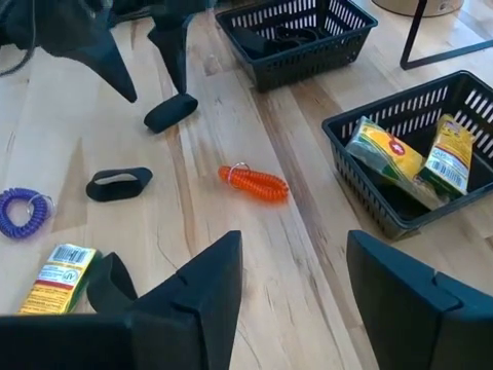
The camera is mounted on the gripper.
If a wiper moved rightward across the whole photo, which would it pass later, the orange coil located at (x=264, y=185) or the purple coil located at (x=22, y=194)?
the orange coil
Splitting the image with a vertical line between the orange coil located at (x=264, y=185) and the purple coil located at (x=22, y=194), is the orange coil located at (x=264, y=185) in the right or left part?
right
